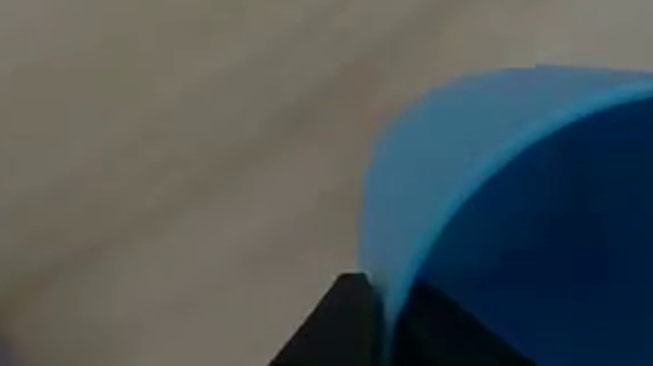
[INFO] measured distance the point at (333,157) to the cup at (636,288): 10 centimetres
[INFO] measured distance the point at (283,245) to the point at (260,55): 6 centimetres
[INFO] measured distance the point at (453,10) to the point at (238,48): 7 centimetres
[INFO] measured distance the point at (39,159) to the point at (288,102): 8 centimetres
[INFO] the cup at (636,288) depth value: 14 centimetres
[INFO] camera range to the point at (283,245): 22 centimetres
